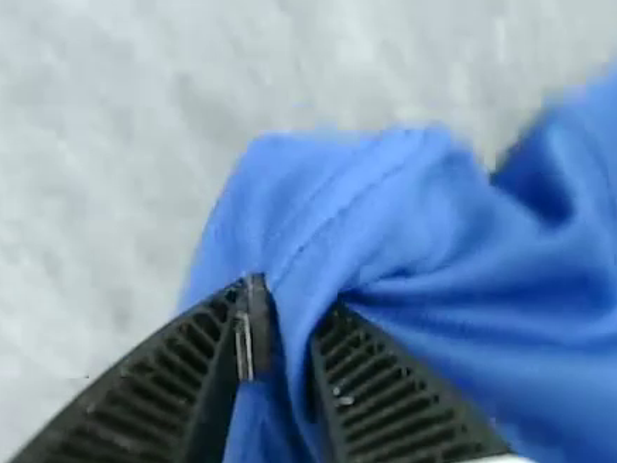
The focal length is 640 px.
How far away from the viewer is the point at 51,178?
0.139 meters

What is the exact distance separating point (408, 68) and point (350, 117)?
18 millimetres

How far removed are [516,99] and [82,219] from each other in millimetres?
106

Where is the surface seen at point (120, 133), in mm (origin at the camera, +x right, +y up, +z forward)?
(-41, 22, 140)

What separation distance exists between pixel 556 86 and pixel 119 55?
0.104m

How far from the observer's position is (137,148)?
0.141 meters

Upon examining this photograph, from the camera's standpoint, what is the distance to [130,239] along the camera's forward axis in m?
0.144

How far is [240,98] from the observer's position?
5.65 inches

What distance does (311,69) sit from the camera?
0.146m

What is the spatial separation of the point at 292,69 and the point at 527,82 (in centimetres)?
5.8

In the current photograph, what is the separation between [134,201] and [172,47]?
0.035m

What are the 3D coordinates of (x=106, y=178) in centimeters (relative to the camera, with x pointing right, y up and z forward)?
(-4.5, 1.2, 14.1)

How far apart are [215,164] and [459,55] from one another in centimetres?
6.3

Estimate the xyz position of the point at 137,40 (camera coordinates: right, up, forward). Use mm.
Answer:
(-37, 42, 138)

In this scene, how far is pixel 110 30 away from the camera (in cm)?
13.7

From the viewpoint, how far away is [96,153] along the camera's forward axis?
140 mm

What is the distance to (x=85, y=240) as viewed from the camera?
14.2 centimetres

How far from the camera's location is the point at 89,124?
139 millimetres
